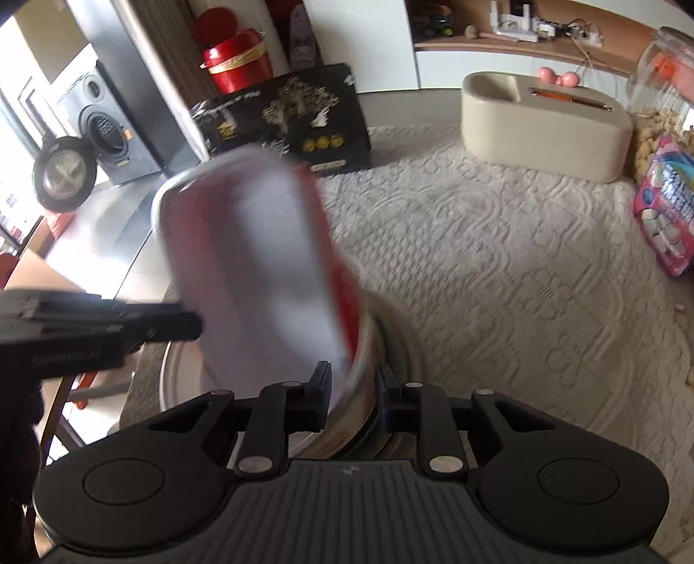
When the surface at x=293, y=139 and the surface at x=106, y=286 are compared by camera distance, the farther is the surface at x=106, y=286.
The picture puts the surface at x=555, y=402 at a depth of 22.4 centimetres.
Between the surface at x=555, y=402 and the surface at x=293, y=139, the distance is 42.5 centimetres.
In camera coordinates, the surface at x=515, y=207 has a depth of 34.1 centimetres.
Measured from the camera, the farther of the surface at x=417, y=284 and the surface at x=583, y=491 is the surface at x=417, y=284.
The camera is separated from the surface at x=322, y=59 by 140.5 centimetres.
distance from the surface at x=106, y=286 to the surface at x=322, y=59 is roughly 156.6 centimetres
